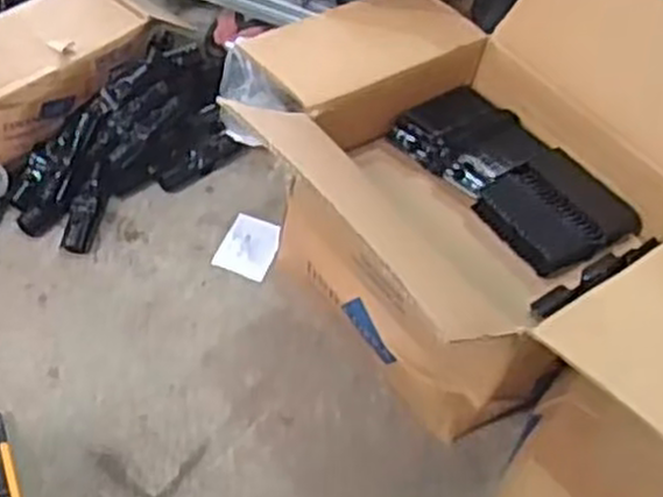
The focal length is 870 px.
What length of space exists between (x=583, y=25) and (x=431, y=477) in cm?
50.5

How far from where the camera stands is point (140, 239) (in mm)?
1079

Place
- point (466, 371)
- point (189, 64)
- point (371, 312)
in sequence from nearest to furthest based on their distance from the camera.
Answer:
point (466, 371)
point (371, 312)
point (189, 64)

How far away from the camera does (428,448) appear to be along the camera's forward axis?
37.81 inches

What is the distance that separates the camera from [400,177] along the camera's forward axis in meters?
0.97

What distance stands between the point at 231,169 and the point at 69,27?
0.29 m

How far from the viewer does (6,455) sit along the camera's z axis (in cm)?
85.3

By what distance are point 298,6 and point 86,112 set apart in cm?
34.0

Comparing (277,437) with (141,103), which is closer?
(277,437)

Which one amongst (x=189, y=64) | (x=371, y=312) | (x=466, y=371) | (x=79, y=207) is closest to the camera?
(x=466, y=371)

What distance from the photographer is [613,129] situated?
961 mm

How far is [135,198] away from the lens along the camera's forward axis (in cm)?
112.2

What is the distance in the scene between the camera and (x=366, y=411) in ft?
3.20

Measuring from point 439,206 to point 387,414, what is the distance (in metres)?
0.23

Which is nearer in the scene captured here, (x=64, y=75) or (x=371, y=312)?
(x=371, y=312)

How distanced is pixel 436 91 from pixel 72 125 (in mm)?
462

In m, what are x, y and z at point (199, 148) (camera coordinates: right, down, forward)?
(-0.179, -0.136, 1.167)

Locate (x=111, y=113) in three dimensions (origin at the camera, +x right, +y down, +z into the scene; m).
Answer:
(-0.289, -0.177, 1.114)

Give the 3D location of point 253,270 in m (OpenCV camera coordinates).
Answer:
(-0.097, 0.026, 1.075)

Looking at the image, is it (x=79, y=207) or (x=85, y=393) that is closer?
(x=85, y=393)

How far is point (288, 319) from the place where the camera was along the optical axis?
1.04m

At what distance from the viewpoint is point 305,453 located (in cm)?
92.6

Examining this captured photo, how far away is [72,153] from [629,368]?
2.277 feet
